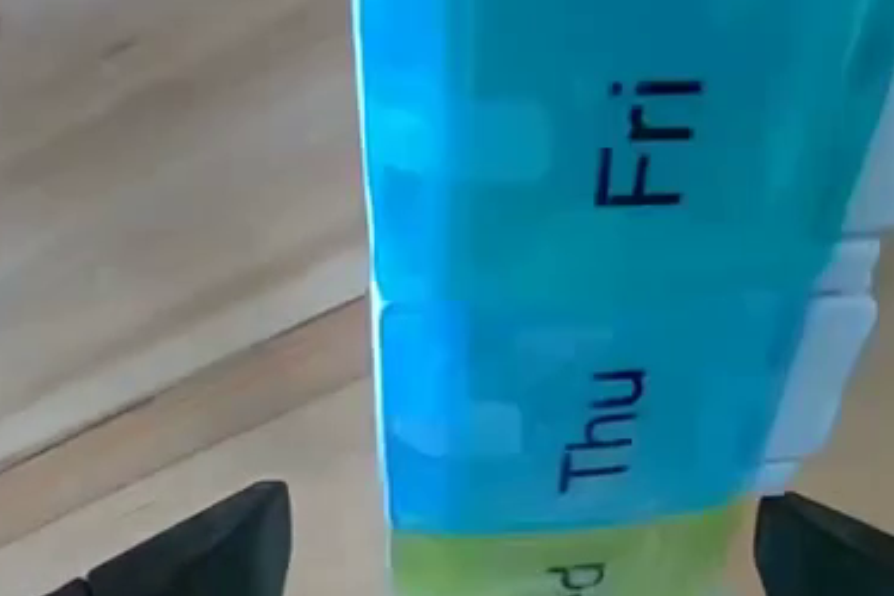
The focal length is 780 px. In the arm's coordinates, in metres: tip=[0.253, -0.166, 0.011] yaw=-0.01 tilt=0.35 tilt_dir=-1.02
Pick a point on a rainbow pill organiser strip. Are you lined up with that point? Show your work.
Rainbow pill organiser strip: pixel (654, 120)
Spot straight below the gripper: (536, 527)
Offset right in the picture ~ 0.004 m
Offset up in the picture ~ 0.060 m
Picture right, in the arm's axes = (cos(yaw), sin(yaw)) = (cos(-0.01), sin(-0.01)) = (1.000, -0.010)
Picture up, in the arm's axes = (-sin(yaw), cos(yaw)) = (0.010, 1.000)
Move = offset right * picture right + offset up * picture up = 0.004 * (1.000, -0.010) + 0.060 * (0.010, 1.000) = (0.005, 0.060) m
New position = tip + move = (0.253, -0.166) + (0.005, 0.060) = (0.258, -0.106) m
Distance to move = sqrt(0.005**2 + 0.060**2) = 0.060 m
Lined up (within 0.02 m)? 0.060 >= 0.02, so no
